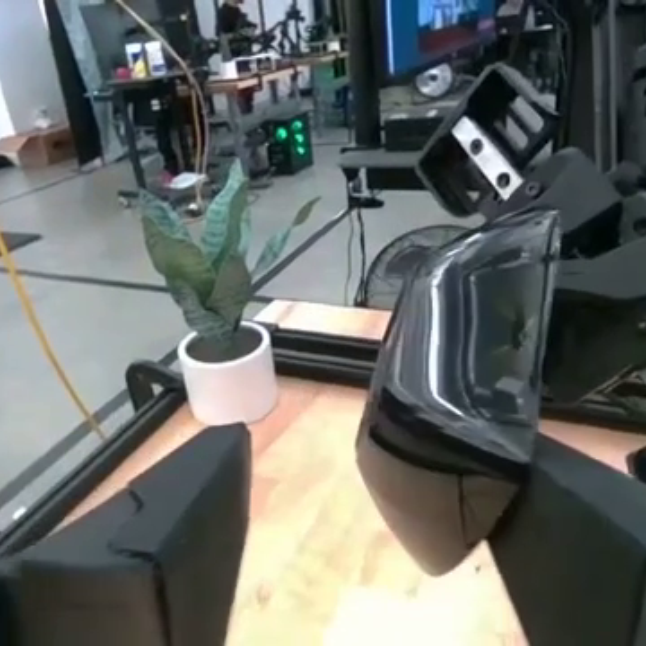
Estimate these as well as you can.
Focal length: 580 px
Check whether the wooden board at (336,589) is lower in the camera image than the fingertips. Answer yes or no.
Yes.

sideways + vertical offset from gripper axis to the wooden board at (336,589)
1.6 centimetres to the right; 25.8 centimetres down.

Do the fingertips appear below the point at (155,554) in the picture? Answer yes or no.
No.

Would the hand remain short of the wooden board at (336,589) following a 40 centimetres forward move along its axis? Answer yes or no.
No.

